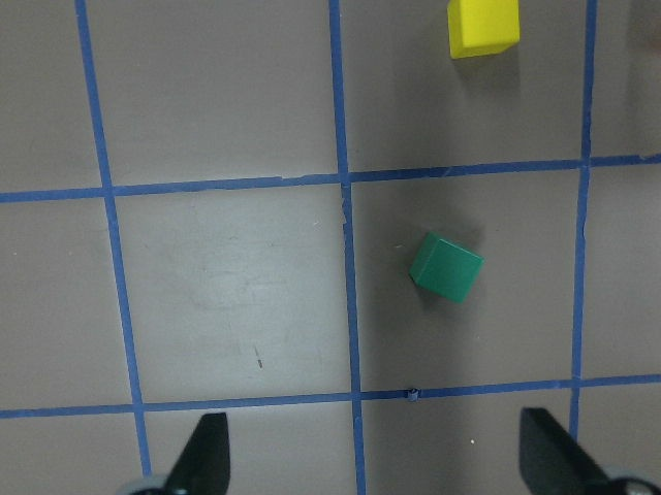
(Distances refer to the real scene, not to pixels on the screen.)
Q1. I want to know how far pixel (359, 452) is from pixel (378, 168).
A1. 315 mm

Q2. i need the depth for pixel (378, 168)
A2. 479 mm

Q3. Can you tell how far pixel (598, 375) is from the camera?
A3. 522 mm

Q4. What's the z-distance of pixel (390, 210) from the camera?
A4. 487 mm

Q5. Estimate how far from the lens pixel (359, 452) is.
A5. 538 mm

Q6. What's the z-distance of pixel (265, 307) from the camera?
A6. 506 mm

